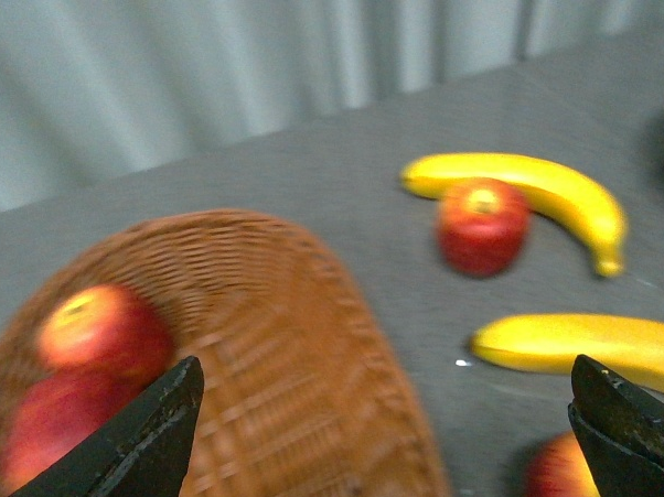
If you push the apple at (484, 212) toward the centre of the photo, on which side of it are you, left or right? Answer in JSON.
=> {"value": "right"}
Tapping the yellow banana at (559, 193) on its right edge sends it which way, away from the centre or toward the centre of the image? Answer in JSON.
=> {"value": "toward the centre"}
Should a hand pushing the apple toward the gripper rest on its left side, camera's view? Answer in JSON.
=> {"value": "no"}
